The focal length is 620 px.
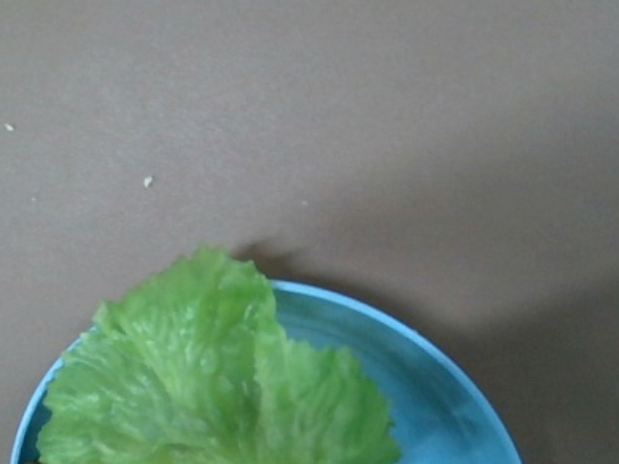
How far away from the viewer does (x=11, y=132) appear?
0.773 ft

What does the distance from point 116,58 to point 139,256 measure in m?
0.08

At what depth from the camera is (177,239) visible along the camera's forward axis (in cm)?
23.6

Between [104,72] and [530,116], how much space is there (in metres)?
0.15

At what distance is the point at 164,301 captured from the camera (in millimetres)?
165

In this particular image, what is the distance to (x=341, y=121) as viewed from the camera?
0.745ft

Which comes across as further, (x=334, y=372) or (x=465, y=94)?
(x=465, y=94)

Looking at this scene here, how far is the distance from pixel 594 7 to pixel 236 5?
120 mm

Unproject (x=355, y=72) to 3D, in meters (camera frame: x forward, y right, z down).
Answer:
(0.225, 0.016, -0.056)

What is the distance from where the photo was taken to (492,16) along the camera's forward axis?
0.22m

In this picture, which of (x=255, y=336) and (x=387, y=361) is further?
(x=387, y=361)

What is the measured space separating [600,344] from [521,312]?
3.0 cm

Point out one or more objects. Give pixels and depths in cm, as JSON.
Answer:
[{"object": "plate", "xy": [467, 447], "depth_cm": 22.4}, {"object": "lettuce", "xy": [217, 447], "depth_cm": 15.7}]

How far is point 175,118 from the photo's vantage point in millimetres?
231

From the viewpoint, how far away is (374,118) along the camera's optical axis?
0.23 m

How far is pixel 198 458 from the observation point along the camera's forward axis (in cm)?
15.7

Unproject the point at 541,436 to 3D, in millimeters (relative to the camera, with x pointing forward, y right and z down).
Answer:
(234, 86, 76)
